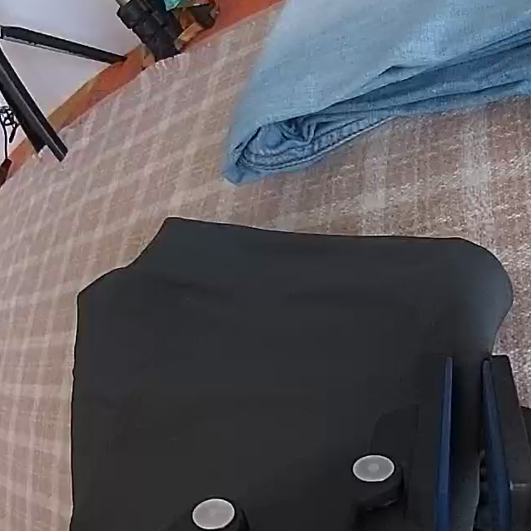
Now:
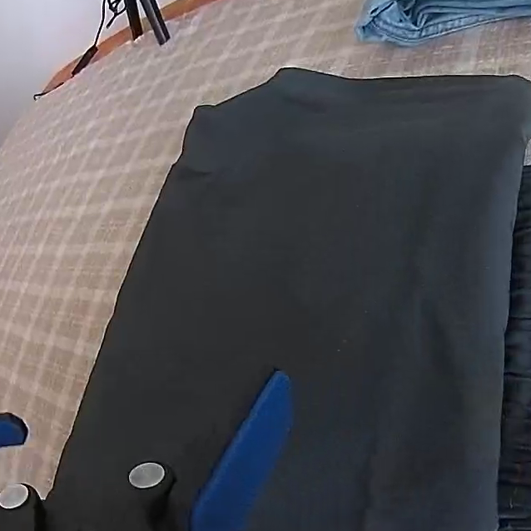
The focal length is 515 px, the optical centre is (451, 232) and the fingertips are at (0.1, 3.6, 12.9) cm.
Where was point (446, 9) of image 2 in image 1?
[335, 116]
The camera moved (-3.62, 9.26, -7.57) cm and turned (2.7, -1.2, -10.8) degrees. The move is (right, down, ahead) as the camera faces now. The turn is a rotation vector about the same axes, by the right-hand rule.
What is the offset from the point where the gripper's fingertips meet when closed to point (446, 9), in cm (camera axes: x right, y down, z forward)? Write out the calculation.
In image 1: (335, 116)
Lens distortion: too large to triangulate
Estimated depth ≈ 30.9 cm
Right of the camera ≈ -0.3 cm
Down from the camera ≈ -14.4 cm
Offset = (right, down, depth) − fingertips = (-0.3, -14.4, 30.9) − (0.1, 3.6, 12.9) = (-0.4, -18.0, 18.0) cm
If I closed now, would that point be between the fingertips? no
